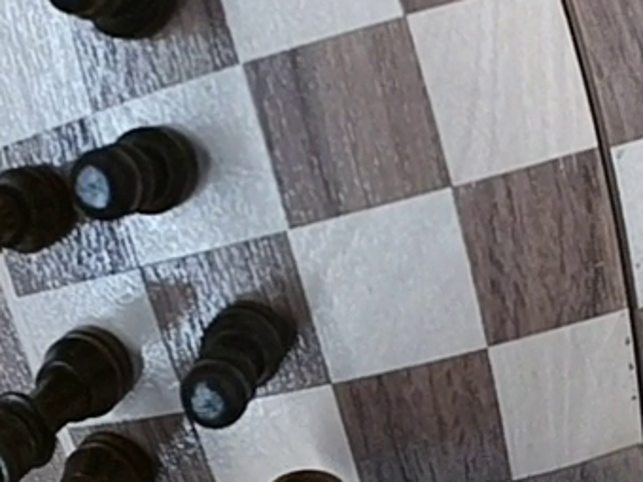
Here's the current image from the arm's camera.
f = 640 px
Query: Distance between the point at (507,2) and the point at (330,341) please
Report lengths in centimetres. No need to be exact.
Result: 7 cm
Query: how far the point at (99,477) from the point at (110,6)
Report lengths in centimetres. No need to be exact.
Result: 9 cm
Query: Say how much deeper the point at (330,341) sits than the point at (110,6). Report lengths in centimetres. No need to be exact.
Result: 3 cm
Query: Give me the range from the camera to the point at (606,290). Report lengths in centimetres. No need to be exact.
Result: 11 cm
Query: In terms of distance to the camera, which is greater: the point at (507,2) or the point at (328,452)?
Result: the point at (328,452)
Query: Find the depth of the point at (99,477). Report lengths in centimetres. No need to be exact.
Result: 12 cm
